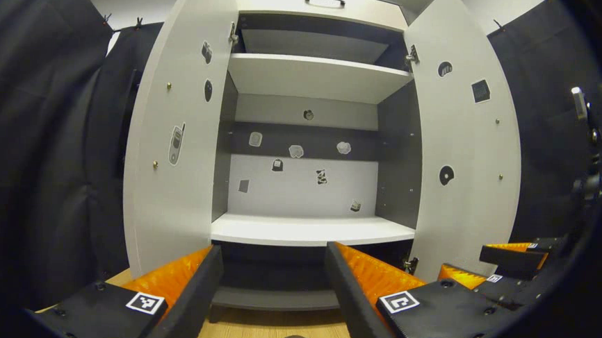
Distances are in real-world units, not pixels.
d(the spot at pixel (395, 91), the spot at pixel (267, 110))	458 mm
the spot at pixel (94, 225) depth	722 mm
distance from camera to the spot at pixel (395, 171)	672 mm
